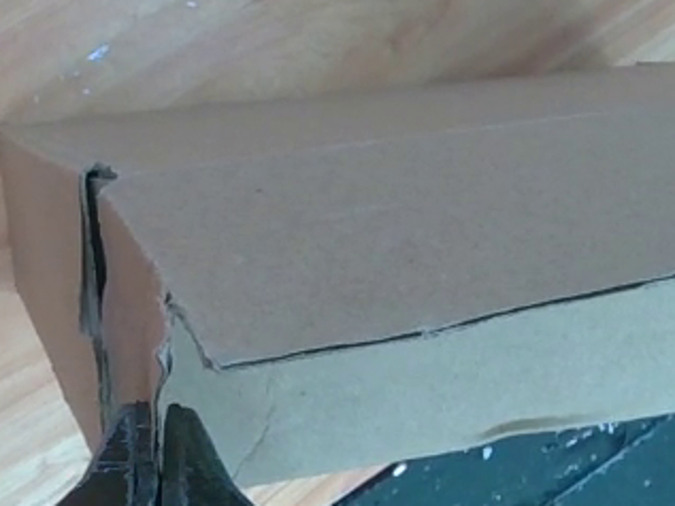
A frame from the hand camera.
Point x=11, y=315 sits 31.9cm from the camera.
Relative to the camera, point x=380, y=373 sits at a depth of 15.7cm.
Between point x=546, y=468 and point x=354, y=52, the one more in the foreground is point x=354, y=52.
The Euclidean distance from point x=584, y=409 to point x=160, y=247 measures 8.5cm.
